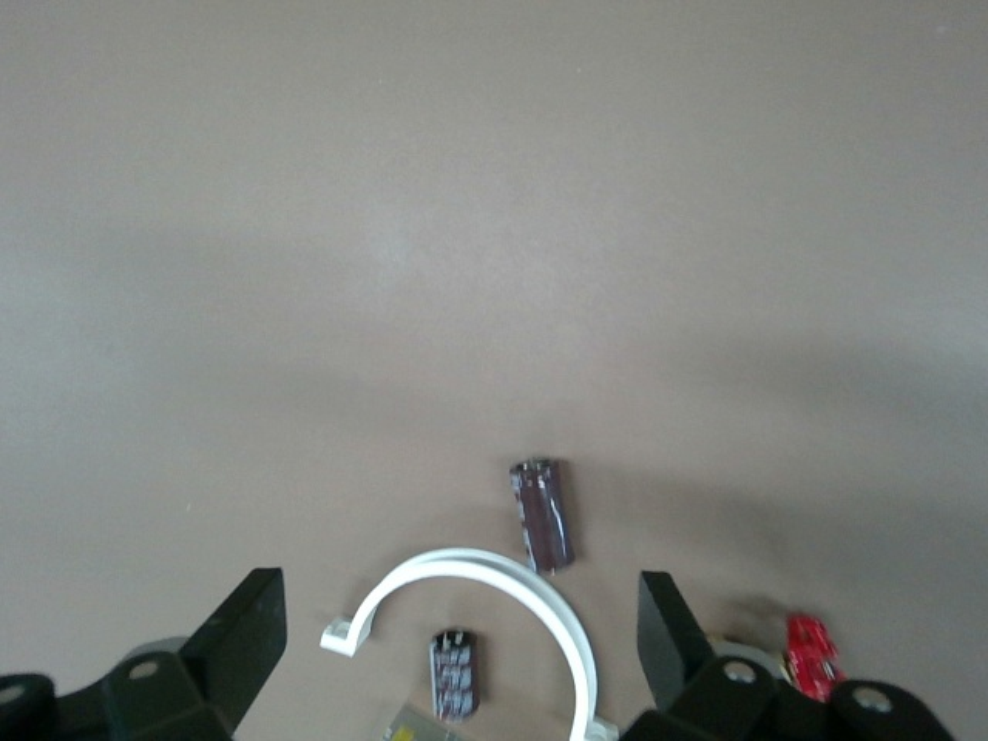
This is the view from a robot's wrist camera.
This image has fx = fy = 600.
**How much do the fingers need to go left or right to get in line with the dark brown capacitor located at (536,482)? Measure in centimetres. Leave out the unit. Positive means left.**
-3

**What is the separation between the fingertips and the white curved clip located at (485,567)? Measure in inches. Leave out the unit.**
8

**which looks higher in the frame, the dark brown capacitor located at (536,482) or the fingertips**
the dark brown capacitor located at (536,482)

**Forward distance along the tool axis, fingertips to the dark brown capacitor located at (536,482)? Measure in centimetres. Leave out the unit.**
18

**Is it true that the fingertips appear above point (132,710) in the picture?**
yes

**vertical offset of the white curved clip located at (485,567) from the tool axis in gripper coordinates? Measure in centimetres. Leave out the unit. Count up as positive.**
-7

